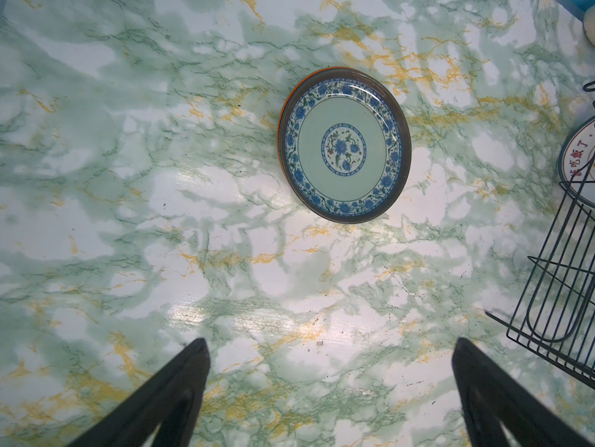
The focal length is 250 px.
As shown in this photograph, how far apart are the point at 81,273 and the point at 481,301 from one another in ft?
1.657

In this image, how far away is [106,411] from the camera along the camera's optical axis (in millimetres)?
288

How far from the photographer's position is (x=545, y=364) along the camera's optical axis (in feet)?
1.338

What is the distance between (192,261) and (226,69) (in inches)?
7.61

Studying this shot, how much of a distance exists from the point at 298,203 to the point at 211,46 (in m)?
0.177

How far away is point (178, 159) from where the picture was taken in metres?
0.269

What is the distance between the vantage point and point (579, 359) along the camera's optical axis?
42.4 cm

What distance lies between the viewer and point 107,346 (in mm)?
280

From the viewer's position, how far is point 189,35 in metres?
0.256

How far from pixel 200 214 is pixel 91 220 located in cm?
9.6

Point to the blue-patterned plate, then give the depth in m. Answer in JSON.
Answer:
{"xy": [342, 148], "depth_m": 0.268}

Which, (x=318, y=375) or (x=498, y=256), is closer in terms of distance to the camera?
(x=318, y=375)

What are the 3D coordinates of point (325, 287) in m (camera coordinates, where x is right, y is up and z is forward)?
(0.037, -0.073, 0.313)

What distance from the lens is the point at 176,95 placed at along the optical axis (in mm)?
261

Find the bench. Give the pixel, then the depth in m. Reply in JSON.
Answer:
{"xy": [112, 231], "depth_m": 0.268}

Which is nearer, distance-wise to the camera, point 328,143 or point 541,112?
point 328,143

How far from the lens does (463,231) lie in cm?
34.3

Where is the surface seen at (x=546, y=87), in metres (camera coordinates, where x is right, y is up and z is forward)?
(0.394, 0.201, 0.341)
